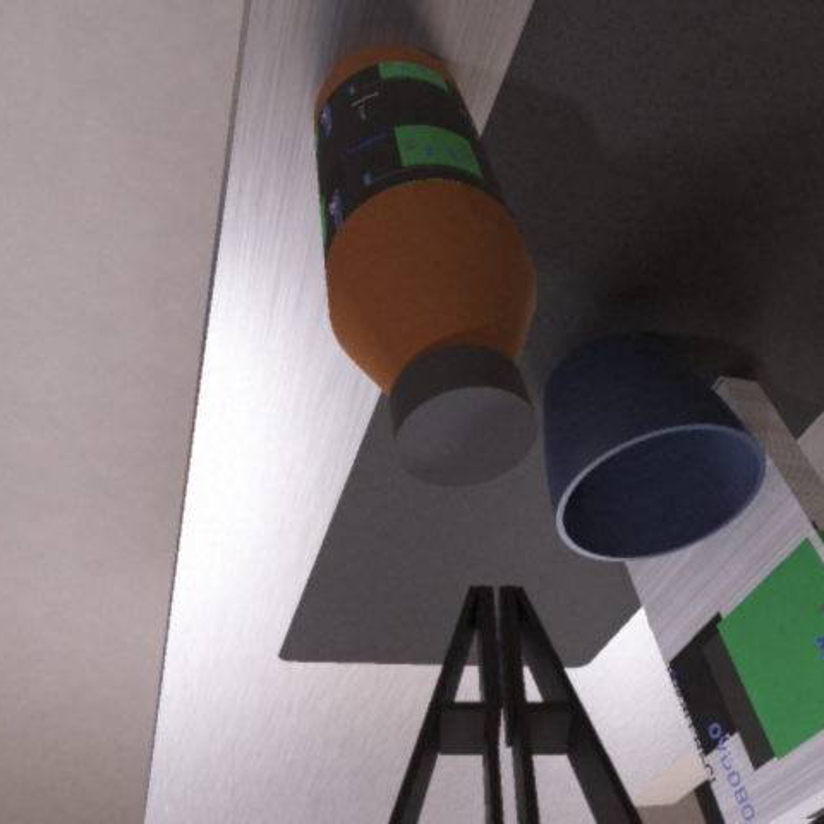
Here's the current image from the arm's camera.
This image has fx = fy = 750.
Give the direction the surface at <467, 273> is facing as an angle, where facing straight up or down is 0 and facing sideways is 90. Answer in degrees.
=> 66°
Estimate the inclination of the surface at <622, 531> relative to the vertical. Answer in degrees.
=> 6°
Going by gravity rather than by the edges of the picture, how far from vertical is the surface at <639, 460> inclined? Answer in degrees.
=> 13°
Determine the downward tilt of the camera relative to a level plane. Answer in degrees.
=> 45°
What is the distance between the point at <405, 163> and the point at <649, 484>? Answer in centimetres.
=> 24 cm
